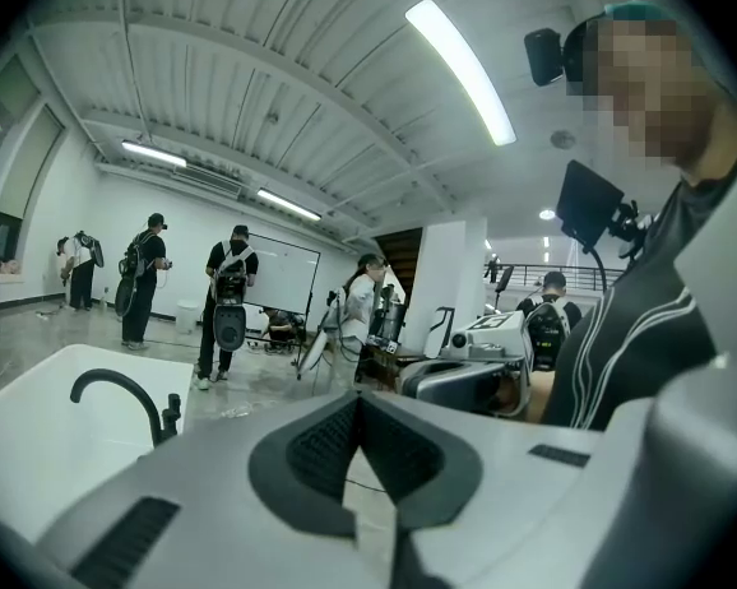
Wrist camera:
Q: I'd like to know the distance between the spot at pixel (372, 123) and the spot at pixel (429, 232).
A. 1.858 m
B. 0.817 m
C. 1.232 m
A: A
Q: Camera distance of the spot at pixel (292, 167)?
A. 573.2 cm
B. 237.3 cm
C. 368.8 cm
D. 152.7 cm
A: B
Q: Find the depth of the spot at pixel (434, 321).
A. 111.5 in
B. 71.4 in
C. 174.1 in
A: A
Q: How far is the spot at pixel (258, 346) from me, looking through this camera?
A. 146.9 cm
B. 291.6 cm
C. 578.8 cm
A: B
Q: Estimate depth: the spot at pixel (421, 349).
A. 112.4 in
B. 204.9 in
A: A
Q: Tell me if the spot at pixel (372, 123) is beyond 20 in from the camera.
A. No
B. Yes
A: B
